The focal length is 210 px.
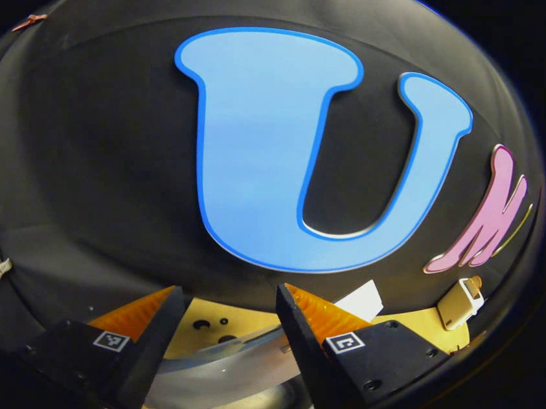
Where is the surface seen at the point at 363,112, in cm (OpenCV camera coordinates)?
(9.0, -9.7, 16.7)

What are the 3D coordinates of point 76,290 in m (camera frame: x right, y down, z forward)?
(-0.455, 0.248, 0.285)

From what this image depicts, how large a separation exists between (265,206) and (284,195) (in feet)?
0.083

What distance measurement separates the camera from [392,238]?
0.821ft

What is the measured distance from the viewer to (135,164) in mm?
194

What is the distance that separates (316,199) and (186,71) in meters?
0.196

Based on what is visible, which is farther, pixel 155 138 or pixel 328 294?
pixel 328 294

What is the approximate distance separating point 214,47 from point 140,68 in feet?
0.266

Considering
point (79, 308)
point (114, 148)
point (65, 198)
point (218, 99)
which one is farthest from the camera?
point (79, 308)

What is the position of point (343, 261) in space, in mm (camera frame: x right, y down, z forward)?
(100, 87, 268)

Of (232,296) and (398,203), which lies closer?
(398,203)

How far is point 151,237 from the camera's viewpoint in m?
0.260

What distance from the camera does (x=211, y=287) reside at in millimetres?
335

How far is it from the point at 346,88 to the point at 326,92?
0.021m

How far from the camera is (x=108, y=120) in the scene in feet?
0.530

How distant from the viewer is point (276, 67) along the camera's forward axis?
0.145 meters

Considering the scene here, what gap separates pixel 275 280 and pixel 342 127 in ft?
0.865

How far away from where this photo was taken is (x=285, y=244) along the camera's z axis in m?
0.251

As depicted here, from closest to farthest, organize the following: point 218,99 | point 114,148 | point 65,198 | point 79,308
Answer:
point 218,99, point 114,148, point 65,198, point 79,308

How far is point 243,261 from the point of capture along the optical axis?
27.9 cm

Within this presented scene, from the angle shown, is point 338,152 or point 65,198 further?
point 65,198

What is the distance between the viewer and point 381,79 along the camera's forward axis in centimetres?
14.7

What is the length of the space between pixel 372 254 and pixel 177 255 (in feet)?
0.933
